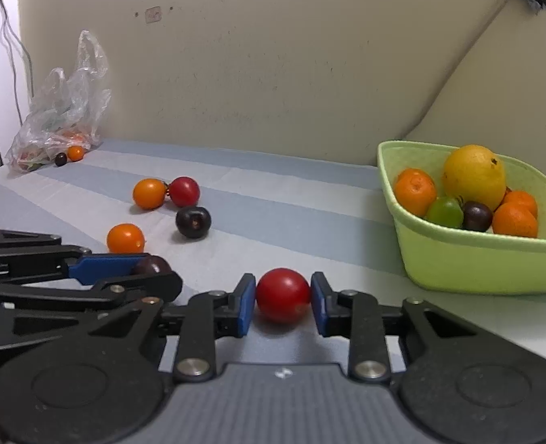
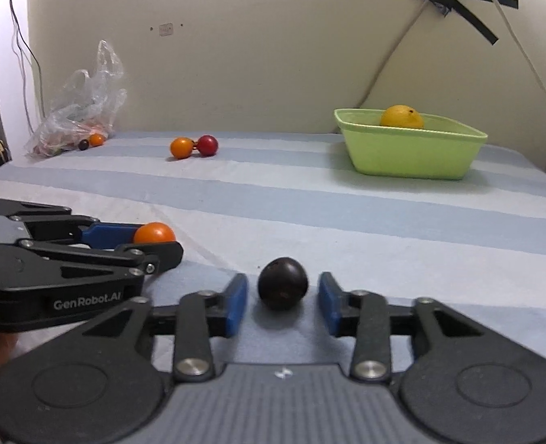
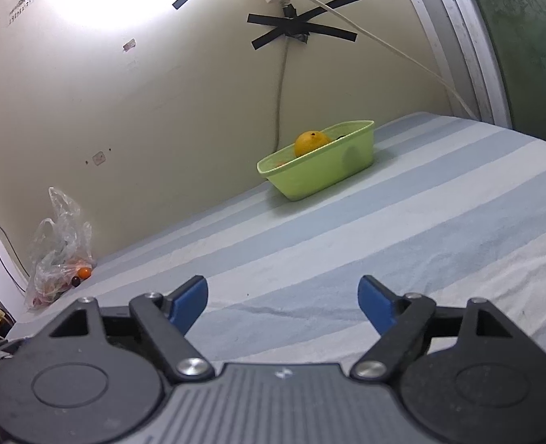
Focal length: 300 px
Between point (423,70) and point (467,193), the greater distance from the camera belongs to point (423,70).
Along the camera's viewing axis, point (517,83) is 0.307 m out.
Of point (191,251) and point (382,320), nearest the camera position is point (382,320).
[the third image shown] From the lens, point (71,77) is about 0.514 m away.
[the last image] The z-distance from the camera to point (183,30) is 0.484 m.
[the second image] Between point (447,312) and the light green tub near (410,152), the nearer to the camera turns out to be point (447,312).
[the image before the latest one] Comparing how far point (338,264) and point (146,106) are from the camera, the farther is point (146,106).
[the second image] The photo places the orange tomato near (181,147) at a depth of 0.386 m.
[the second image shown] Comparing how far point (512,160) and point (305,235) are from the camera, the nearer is point (305,235).
